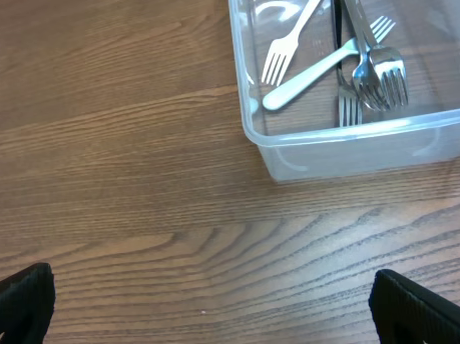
[request] my fingertips and the white fork at (x=284, y=47): how far apart?
[reply] Around 303 millimetres to the white fork at (x=284, y=47).
